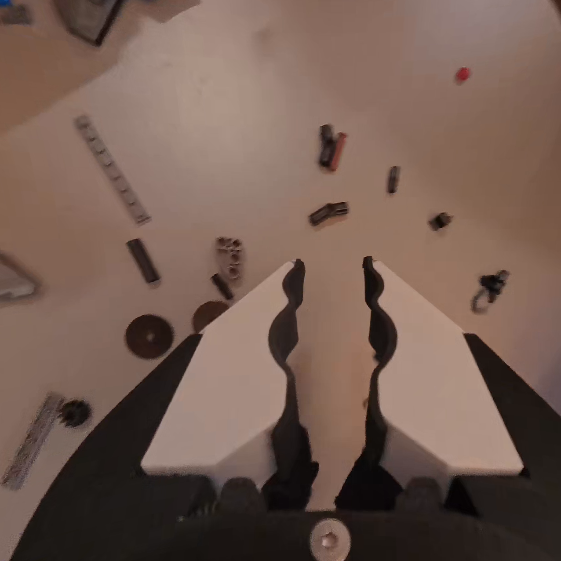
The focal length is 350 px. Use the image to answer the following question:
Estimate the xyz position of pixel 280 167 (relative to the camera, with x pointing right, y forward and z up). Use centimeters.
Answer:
(0.3, 22.3, 6.9)

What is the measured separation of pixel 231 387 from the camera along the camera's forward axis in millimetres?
79

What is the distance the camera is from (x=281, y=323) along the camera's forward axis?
0.10 m

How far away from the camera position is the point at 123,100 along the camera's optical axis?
0.22 m

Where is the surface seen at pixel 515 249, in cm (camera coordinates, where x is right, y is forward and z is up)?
(16.4, 22.3, 2.2)

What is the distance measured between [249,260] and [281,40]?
0.462ft

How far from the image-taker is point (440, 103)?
0.23 m

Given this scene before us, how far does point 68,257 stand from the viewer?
0.21m

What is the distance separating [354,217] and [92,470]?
0.19 meters

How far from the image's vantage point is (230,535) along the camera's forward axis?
5.0cm

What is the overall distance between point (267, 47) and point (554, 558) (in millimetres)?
266

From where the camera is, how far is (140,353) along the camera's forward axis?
0.679ft

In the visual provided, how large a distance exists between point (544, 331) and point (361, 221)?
149mm

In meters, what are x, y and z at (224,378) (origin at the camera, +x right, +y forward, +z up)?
(-0.012, 0.082, -0.022)

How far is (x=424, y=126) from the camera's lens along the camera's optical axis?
23.0 centimetres

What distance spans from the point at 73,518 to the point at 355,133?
229 millimetres

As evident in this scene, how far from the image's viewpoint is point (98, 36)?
222 millimetres
